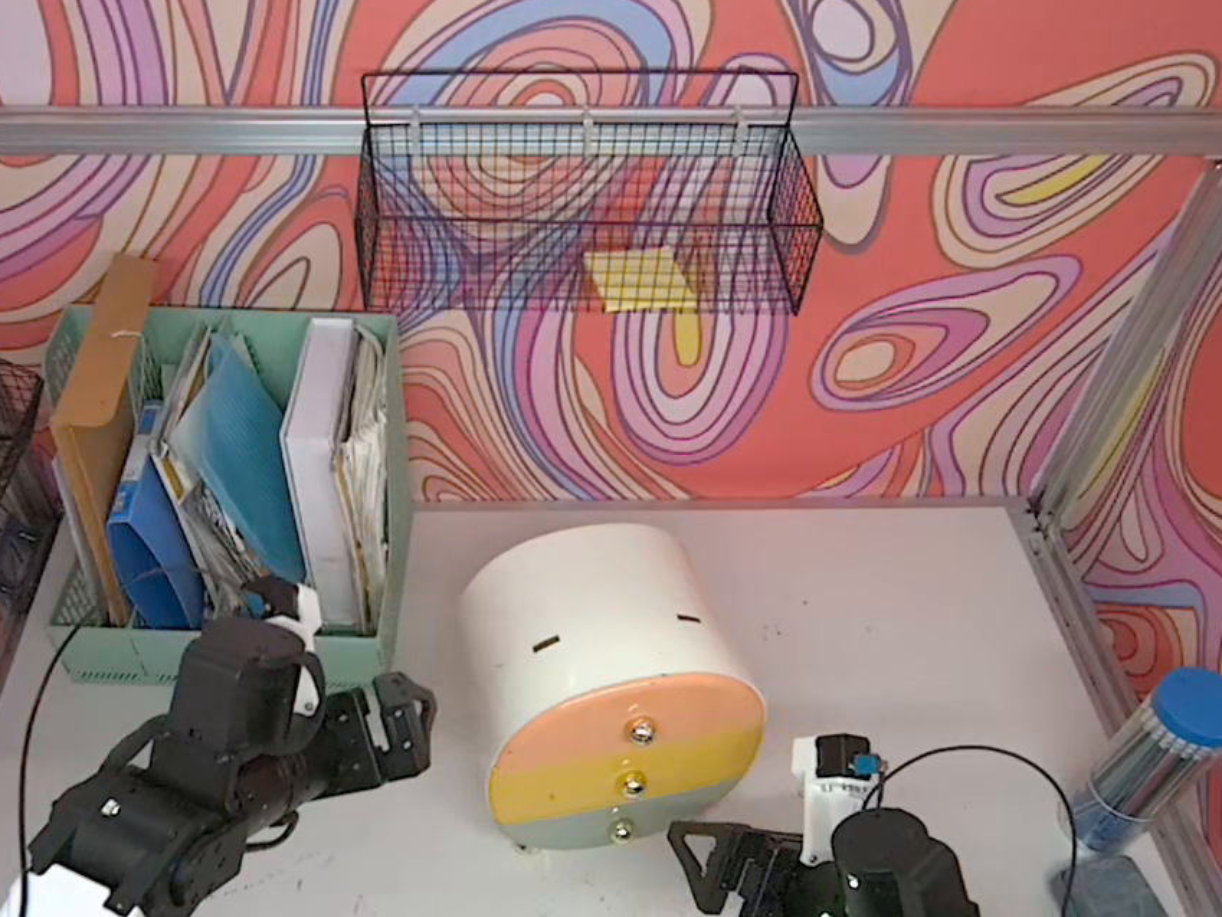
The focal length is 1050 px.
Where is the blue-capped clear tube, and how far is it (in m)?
(1189, 719), 0.809 m
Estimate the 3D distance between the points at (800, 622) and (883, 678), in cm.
10.1
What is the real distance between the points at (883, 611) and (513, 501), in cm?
43.5
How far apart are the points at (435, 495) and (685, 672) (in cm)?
54.5
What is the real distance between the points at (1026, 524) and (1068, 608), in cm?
12.5
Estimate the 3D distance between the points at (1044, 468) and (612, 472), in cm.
50.4
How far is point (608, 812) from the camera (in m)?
0.911
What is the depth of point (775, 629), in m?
1.116
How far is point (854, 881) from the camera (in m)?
0.627
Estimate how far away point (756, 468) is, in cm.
122.6
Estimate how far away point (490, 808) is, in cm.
85.2
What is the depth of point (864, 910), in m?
0.636
